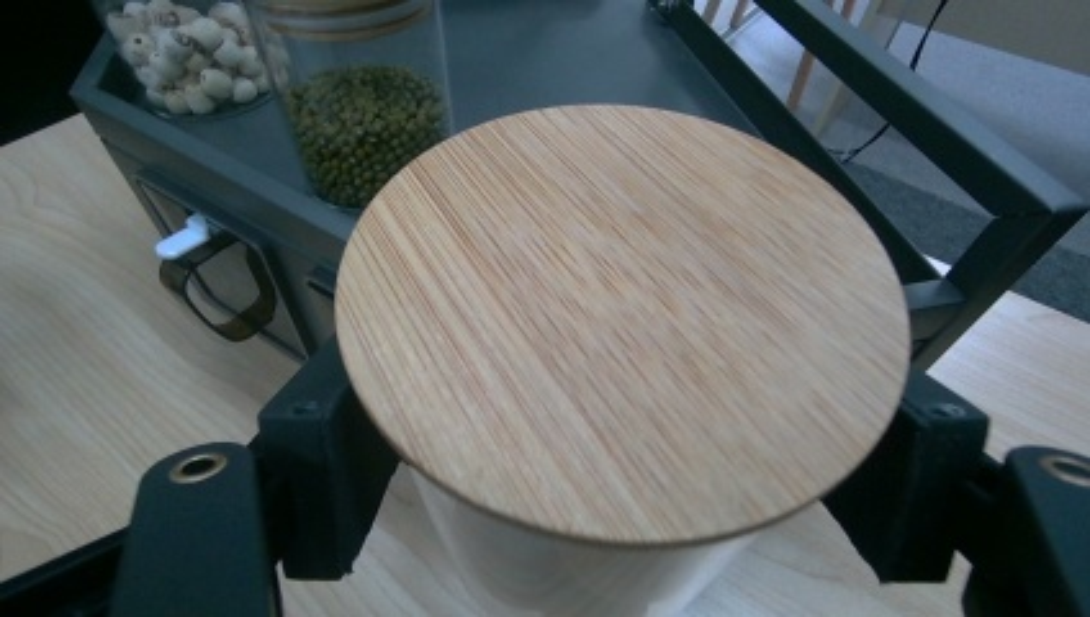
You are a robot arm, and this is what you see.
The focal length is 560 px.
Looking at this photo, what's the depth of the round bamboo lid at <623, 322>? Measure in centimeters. 6.6 centimeters
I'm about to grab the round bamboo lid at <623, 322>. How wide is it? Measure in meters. 0.067 meters
